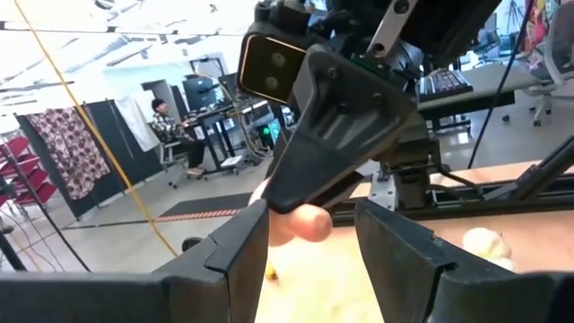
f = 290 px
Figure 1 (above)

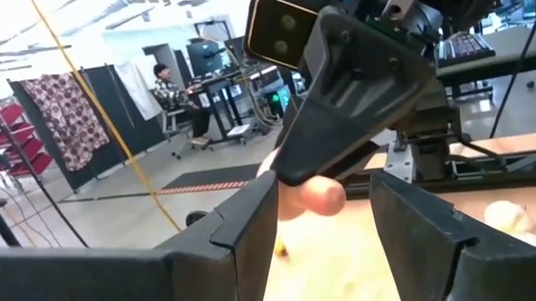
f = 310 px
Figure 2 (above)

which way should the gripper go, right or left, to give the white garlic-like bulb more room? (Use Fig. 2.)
Left
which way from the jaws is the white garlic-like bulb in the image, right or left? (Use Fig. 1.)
Right
